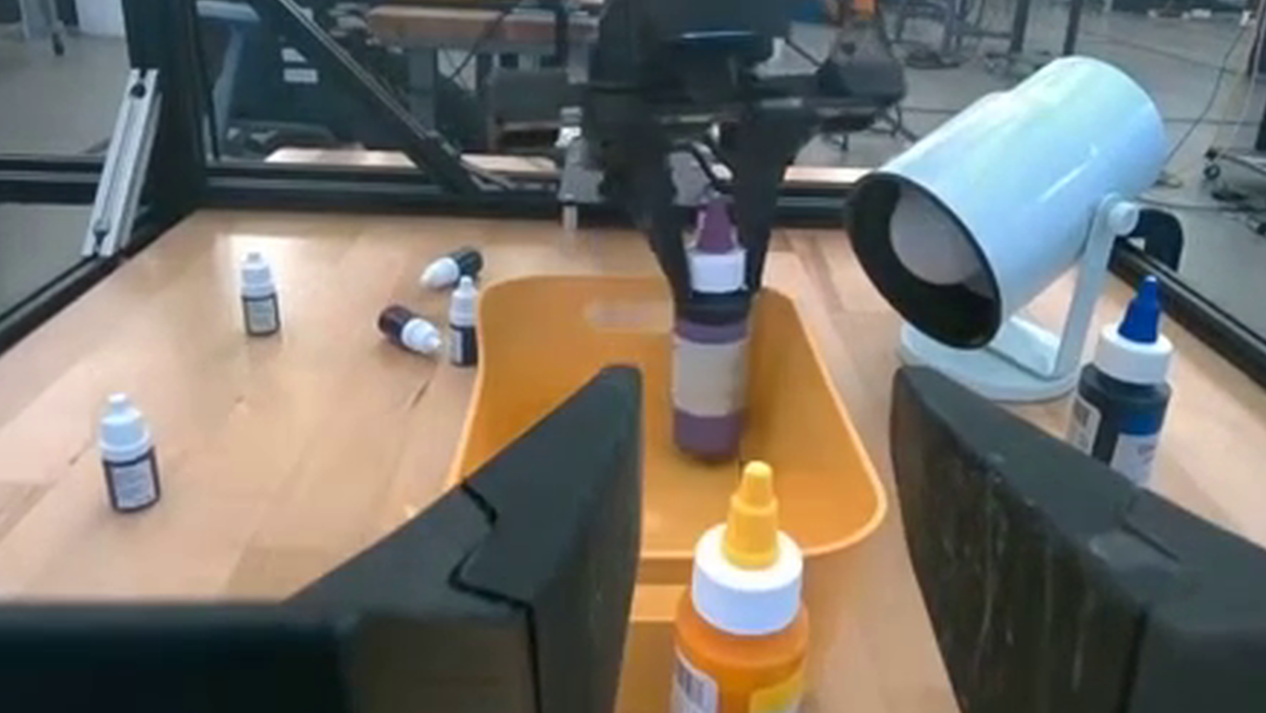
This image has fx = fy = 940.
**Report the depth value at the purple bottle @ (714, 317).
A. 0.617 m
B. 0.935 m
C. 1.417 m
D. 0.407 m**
D

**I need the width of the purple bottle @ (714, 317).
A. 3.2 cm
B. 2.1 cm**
A

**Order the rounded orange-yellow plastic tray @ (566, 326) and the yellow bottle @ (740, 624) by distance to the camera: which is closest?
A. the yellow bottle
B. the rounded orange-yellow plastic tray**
A

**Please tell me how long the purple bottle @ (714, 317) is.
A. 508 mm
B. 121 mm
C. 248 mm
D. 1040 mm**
B

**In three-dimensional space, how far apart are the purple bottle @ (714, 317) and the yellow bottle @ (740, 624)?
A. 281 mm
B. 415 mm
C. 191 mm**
C

